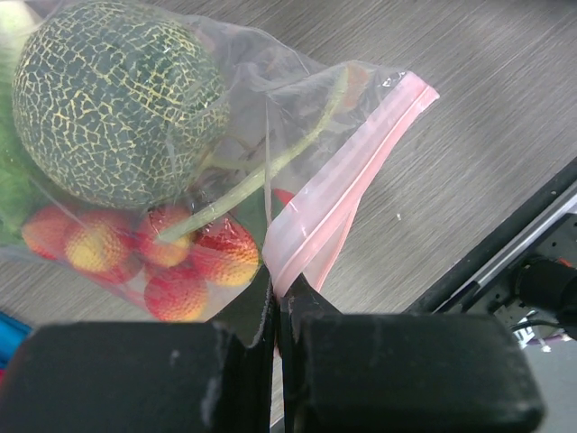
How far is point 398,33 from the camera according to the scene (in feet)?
1.138

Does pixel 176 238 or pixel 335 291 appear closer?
pixel 176 238

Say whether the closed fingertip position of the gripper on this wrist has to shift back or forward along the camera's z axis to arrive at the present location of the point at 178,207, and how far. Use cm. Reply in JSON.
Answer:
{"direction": "forward", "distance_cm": 8.0}

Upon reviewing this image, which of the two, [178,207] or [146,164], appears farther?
[178,207]

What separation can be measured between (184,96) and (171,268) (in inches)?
4.16

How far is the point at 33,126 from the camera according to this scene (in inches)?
7.57

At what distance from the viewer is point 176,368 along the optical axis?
0.031 metres

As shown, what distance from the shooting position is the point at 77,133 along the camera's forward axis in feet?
0.619

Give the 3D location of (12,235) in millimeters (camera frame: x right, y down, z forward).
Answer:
(-213, 13, 269)

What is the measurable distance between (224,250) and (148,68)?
0.112 metres

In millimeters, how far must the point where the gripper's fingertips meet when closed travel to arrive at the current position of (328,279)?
230

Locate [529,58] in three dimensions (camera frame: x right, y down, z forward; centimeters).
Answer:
(27.0, -18.0, 39.3)

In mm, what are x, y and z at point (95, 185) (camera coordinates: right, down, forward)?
(-111, -19, 201)

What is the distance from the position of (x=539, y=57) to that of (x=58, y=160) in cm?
48.3

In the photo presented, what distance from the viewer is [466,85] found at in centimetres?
37.8

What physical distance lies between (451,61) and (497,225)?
7.74 inches

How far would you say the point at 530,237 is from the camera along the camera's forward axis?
1.419 ft

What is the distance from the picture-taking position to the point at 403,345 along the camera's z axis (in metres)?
0.032

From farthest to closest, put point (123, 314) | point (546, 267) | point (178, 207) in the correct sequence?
point (546, 267)
point (123, 314)
point (178, 207)

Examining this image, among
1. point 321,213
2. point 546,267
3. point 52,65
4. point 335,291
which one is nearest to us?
point 321,213

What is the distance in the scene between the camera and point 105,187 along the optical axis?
20.1cm

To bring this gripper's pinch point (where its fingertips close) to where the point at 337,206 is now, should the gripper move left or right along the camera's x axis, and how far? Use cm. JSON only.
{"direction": "right", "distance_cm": 1.9}

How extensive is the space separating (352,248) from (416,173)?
10.6 centimetres

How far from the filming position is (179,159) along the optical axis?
0.687 feet

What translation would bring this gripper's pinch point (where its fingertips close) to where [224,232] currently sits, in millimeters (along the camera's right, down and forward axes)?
(-38, -9, 76)

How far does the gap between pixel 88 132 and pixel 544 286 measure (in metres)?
0.464

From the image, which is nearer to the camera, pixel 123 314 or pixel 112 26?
pixel 112 26
